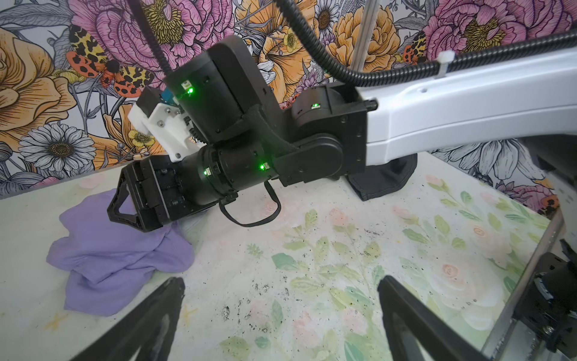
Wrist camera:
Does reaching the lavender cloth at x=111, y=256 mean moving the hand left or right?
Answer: Left
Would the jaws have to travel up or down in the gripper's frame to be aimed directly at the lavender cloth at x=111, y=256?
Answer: Down
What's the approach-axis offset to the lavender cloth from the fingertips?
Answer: 182 mm
